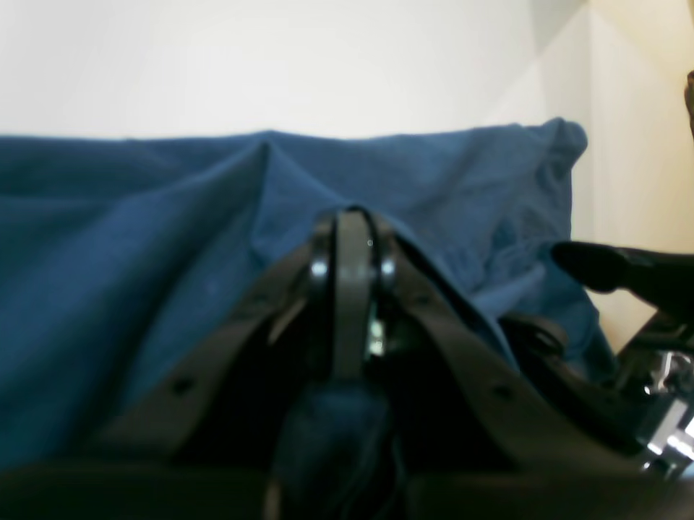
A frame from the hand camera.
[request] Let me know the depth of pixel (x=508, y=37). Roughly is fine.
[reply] about 11 in
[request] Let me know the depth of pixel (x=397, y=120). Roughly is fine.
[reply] about 8 in
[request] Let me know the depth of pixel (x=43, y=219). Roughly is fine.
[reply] about 4 in
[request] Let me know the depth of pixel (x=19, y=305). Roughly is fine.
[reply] about 4 in
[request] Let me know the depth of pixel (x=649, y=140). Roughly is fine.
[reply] about 19 in
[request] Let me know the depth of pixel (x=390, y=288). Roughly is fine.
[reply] about 4 in
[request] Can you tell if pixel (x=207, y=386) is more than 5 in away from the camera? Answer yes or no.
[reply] no
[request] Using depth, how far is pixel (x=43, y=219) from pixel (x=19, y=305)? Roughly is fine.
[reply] about 1 in
